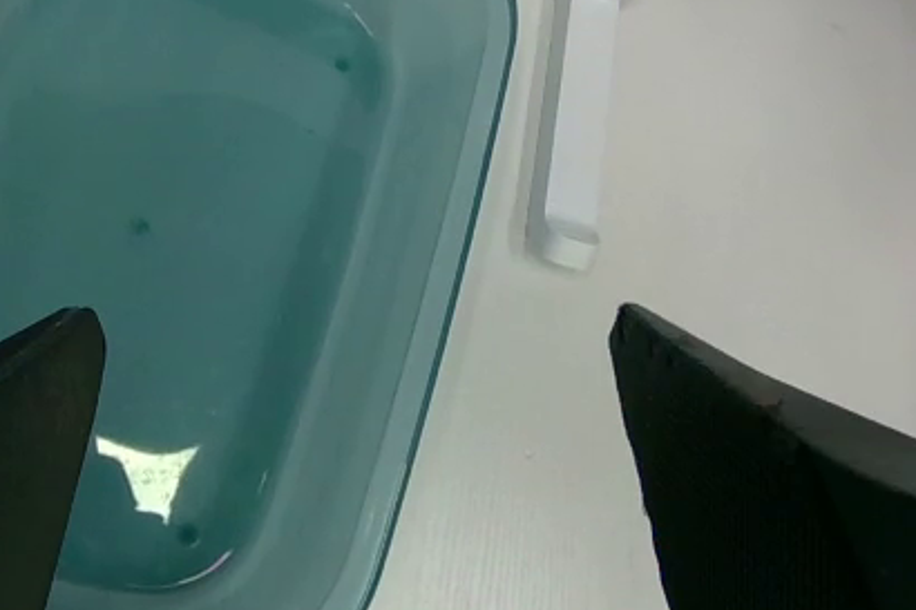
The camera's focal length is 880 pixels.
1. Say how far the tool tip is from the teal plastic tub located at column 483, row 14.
Close to 26.4 cm.
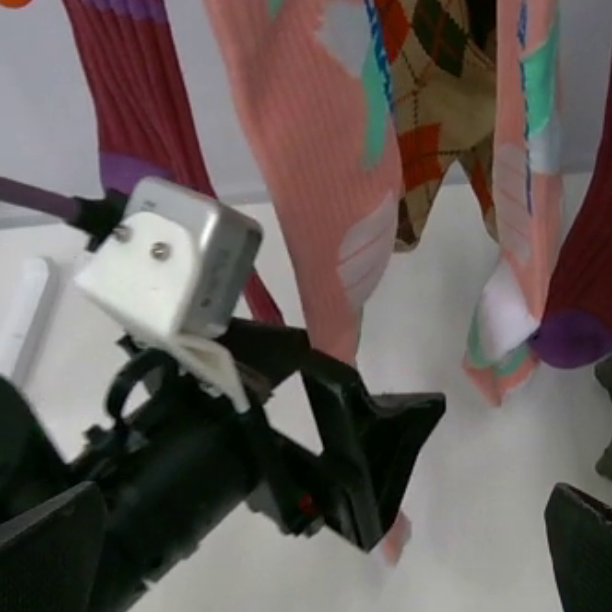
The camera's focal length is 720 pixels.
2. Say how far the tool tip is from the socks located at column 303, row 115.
Close to 13.8 cm.
